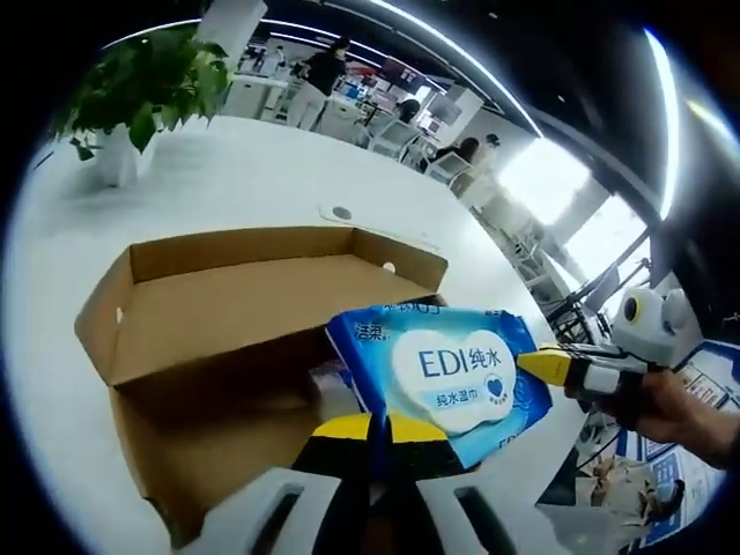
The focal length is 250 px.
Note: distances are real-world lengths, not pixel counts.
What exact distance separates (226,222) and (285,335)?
25.2 cm

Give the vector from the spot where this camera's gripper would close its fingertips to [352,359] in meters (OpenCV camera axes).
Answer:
(-0.013, -0.020, 0.001)

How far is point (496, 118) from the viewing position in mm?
3856

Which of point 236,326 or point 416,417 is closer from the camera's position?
point 416,417

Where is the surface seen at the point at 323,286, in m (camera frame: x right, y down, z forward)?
(-0.055, -0.014, 0.227)

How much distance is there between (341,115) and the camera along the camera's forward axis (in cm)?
212.8

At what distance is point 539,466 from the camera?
28.4 centimetres

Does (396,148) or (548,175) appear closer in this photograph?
(396,148)

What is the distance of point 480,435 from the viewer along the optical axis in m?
0.132

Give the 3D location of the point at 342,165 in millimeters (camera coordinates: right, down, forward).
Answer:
(-110, -389, 617)

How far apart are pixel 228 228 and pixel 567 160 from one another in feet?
17.149

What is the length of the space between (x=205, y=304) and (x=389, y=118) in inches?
98.87

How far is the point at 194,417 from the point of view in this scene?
0.461 feet

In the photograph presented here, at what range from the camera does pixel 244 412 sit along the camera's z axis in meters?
0.169

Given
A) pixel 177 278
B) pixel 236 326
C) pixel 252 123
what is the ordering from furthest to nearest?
1. pixel 252 123
2. pixel 177 278
3. pixel 236 326

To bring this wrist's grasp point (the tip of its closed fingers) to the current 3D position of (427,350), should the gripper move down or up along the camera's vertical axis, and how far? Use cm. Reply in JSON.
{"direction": "up", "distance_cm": 2.0}

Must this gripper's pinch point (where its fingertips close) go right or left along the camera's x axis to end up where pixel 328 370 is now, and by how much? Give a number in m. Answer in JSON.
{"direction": "left", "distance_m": 0.044}

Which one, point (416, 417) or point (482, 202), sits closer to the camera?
point (416, 417)

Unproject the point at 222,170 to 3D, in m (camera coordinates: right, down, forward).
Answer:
(-0.312, -0.258, 0.353)

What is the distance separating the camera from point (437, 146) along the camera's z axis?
284.3 centimetres

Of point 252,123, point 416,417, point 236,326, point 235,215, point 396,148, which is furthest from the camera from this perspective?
point 396,148

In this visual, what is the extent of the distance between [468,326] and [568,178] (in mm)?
4975

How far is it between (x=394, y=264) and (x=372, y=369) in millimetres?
194

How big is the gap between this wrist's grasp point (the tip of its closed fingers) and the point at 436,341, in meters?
0.054

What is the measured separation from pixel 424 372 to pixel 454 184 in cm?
336.9

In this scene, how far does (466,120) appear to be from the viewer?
4.053 meters

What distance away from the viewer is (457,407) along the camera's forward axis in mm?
133
